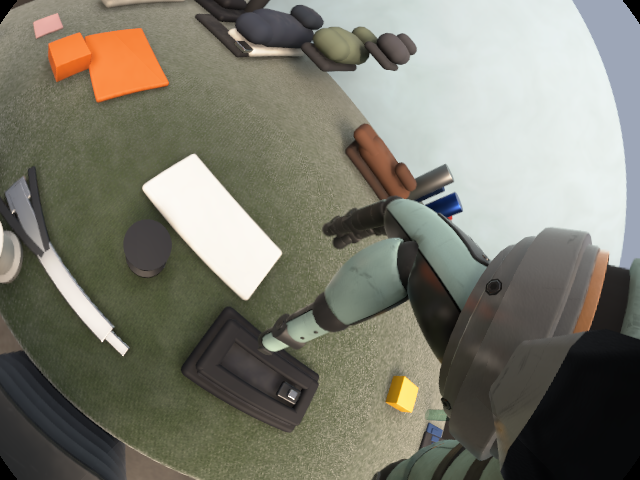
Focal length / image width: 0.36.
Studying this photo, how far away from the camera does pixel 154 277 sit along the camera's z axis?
0.948 feet

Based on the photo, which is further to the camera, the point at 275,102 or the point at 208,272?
the point at 275,102

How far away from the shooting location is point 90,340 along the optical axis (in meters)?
0.187

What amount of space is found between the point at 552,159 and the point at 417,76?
1119 mm

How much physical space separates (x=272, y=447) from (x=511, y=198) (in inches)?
76.70

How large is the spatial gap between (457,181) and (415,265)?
1745 millimetres

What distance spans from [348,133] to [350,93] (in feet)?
2.533

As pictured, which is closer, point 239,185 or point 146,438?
point 146,438

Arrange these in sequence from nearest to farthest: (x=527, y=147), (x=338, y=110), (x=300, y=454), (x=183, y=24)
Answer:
(x=300, y=454), (x=183, y=24), (x=338, y=110), (x=527, y=147)

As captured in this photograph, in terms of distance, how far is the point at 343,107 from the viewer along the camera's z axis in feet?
3.099

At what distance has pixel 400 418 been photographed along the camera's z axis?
1.855 feet

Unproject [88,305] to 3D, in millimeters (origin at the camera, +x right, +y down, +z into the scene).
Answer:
(-316, 89, 196)

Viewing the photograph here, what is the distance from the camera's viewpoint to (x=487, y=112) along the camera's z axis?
105.6cm

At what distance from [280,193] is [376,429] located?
0.683 m

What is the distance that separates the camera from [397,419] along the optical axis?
555mm

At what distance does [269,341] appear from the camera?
0.111 meters

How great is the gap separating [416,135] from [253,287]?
1495 millimetres

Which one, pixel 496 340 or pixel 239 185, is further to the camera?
pixel 239 185

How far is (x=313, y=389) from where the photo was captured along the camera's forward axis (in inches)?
14.56

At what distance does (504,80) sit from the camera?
0.864 m

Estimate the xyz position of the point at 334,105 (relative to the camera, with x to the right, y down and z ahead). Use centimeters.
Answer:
(6.2, -57.9, 88.7)

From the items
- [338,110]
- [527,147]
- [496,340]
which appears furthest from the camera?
[527,147]

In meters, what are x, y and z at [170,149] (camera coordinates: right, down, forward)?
(-0.286, -0.173, 0.358)
